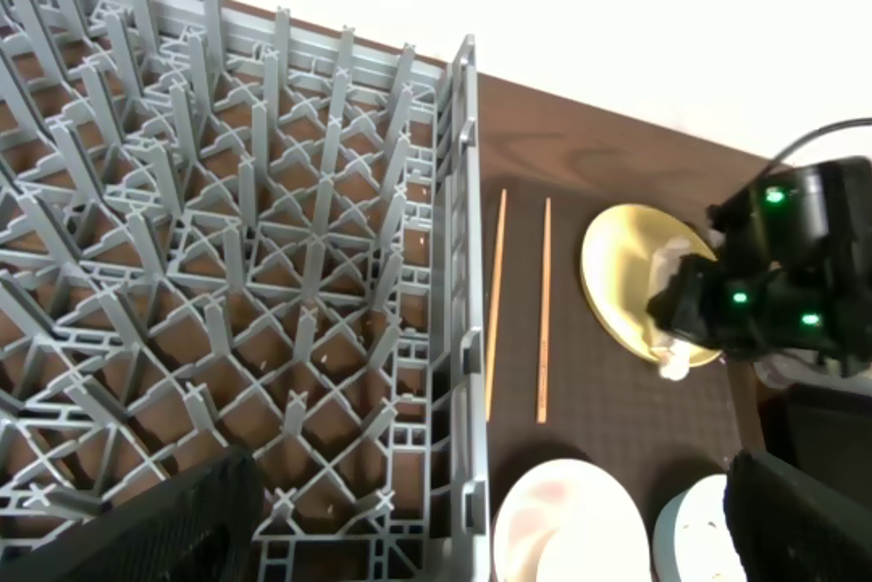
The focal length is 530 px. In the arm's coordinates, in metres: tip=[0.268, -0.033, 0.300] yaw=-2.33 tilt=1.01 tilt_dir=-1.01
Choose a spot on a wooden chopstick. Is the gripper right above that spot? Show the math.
Wooden chopstick: pixel (499, 248)
Going straight down, the gripper lands at: (317, 552)
Gap right in the picture ≈ 0.129 m
Gap up in the picture ≈ 0.265 m
Picture right, in the arm's axes = (cos(yaw), sin(yaw)) = (cos(-2.33), sin(-2.33)) = (-0.688, -0.725)
Picture up, in the arm's axes = (-sin(yaw), cos(yaw)) = (0.725, -0.688)
Move = gap right * picture right + gap up * picture up = 0.129 * (-0.688, -0.725) + 0.265 * (0.725, -0.688) = (0.103, -0.276) m
Goal = tip + move = (0.268, -0.033) + (0.103, -0.276) = (0.371, -0.309) m
Distance to move = sqrt(0.103^2 + (-0.276)^2) = 0.295 m
Lined up (within 0.02 m)? 0.295 >= 0.02, so no
